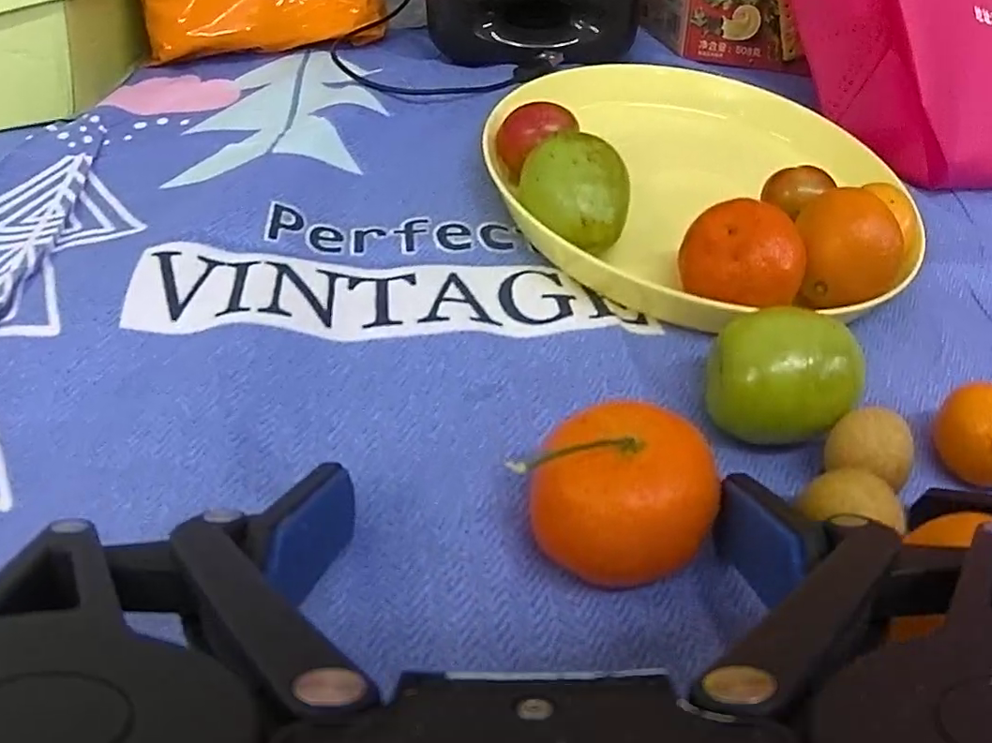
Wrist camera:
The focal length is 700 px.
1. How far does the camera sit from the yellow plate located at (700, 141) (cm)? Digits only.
31.8
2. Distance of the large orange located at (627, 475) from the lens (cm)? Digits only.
13.3
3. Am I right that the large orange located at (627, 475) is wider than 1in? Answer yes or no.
yes
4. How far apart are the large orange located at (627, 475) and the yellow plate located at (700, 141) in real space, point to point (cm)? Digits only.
22.5
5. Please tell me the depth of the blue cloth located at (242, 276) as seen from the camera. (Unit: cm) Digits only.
20.8
